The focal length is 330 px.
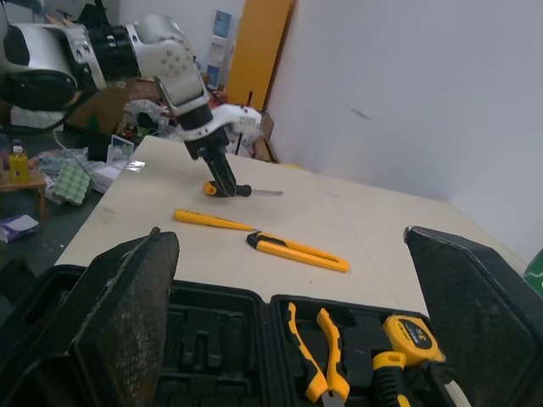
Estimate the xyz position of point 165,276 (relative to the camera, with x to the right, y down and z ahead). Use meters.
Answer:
(-0.028, 0.019, 0.087)

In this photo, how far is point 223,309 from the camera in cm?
31.1

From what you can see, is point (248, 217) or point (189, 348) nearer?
point (189, 348)

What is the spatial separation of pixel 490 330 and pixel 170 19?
0.44 m

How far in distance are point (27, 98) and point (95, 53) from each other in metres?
0.08

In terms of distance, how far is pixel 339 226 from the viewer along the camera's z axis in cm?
57.0

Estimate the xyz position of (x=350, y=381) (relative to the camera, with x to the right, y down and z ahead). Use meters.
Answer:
(0.064, 0.142, 0.267)

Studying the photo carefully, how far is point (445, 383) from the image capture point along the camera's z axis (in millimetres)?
285

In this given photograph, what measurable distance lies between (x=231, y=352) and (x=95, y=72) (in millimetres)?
324

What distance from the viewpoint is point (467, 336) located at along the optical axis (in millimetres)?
71

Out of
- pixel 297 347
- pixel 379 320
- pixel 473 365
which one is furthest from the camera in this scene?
pixel 379 320

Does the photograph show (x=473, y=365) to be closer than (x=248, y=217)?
Yes

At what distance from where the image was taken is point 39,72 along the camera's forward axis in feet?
1.08

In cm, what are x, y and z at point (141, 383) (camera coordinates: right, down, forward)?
(-2.6, 3.6, 6.7)

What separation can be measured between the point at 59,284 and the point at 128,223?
14.0cm

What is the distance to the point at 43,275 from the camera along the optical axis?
27.1 cm

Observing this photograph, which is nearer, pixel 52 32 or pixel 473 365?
pixel 473 365

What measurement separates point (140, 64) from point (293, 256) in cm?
29.5

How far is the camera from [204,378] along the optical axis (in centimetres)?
24.7

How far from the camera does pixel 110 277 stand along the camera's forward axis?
0.214 ft

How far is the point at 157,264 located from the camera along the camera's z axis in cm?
8.1

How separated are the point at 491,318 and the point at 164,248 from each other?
0.07 metres

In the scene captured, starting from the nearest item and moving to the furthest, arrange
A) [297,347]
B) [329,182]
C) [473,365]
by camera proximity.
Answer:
[473,365] < [297,347] < [329,182]
